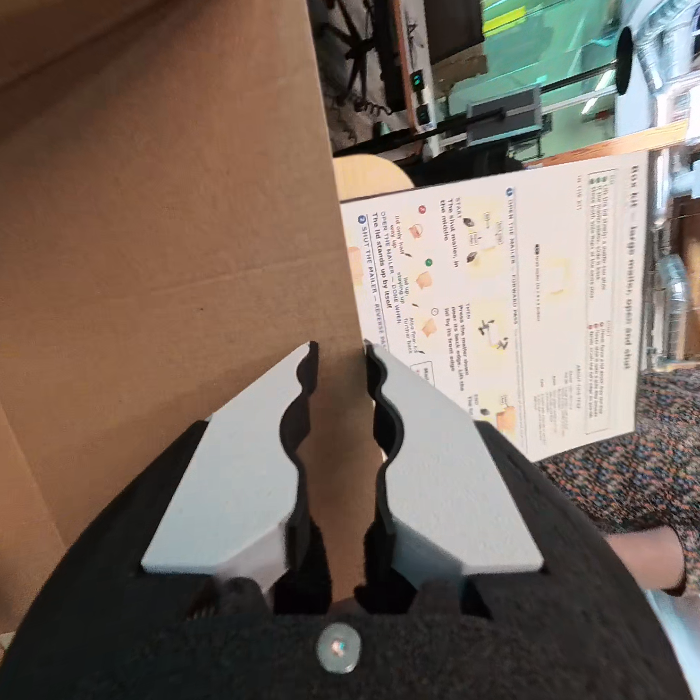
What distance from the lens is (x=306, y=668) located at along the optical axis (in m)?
0.04

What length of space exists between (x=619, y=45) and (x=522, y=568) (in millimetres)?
4134

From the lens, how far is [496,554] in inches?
2.43

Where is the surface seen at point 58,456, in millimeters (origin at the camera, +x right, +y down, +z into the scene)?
(-159, 60, 200)

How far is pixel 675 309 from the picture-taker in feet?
14.49

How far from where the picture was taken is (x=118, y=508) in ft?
0.23

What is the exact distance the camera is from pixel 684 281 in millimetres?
4416

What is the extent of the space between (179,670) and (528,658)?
4.4cm

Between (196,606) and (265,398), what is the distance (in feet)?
0.17

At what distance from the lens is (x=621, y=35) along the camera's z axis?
2.97 meters

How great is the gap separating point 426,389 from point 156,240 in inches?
4.80

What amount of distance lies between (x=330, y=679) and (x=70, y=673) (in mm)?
35

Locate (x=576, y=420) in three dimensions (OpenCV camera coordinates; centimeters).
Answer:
(24.3, 8.1, 40.5)

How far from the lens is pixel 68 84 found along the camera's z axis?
0.15 meters

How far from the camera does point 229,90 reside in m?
0.14

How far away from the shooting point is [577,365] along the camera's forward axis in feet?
1.29

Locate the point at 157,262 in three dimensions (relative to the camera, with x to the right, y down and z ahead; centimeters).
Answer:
(-7.7, -3.3, 15.7)

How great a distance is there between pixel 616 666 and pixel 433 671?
0.085 ft
